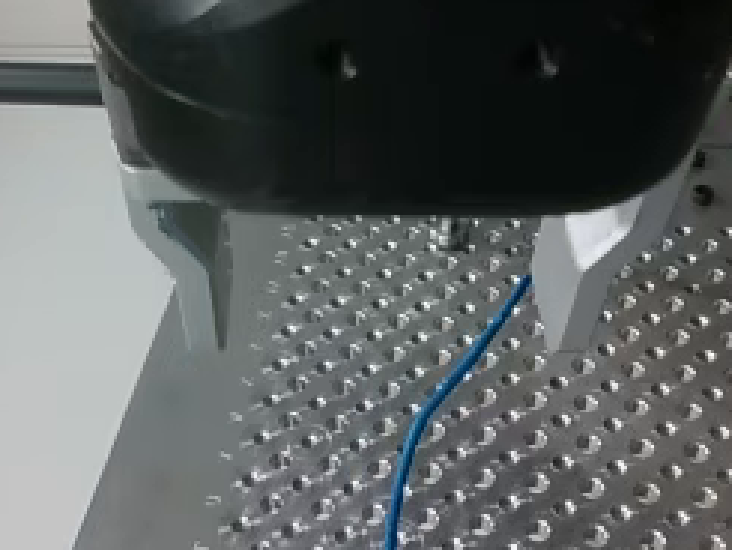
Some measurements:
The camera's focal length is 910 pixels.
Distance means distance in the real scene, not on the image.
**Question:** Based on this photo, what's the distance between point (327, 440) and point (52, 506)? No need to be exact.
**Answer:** 94 cm.

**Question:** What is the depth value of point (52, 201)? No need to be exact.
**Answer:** 159 cm.

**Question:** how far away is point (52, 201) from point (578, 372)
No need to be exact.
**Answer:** 137 cm.

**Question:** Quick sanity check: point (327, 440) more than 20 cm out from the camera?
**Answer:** Yes.

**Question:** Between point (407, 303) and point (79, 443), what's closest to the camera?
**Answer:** Point (407, 303).

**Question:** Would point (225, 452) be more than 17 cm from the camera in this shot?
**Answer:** Yes.

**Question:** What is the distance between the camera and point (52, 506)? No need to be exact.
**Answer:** 119 cm.

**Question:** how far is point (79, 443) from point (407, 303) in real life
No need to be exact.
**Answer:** 96 cm.

